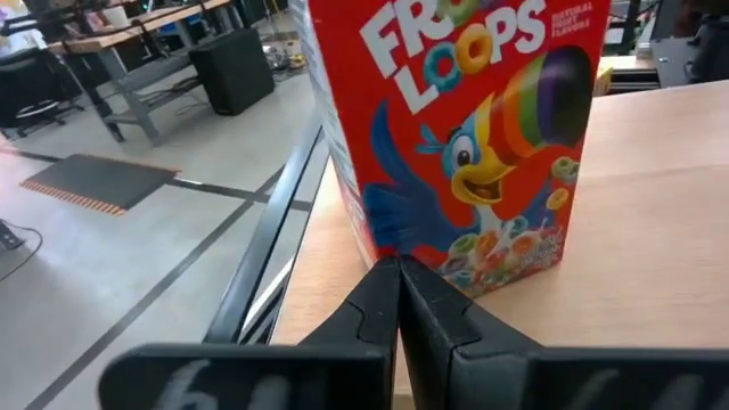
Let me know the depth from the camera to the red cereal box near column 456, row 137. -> Approx. 9.6 cm.
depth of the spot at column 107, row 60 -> Approx. 257.6 cm.
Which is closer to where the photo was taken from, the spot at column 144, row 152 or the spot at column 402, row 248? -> The spot at column 402, row 248.
